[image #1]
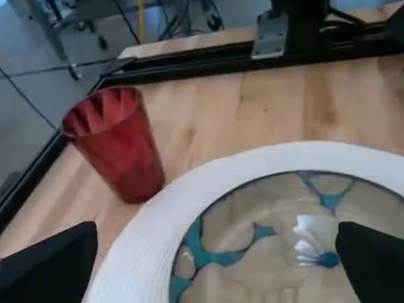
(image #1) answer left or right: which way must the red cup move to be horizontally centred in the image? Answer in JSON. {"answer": "right"}
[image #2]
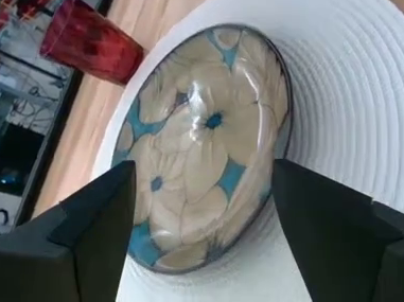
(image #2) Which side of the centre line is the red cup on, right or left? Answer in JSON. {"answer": "left"}
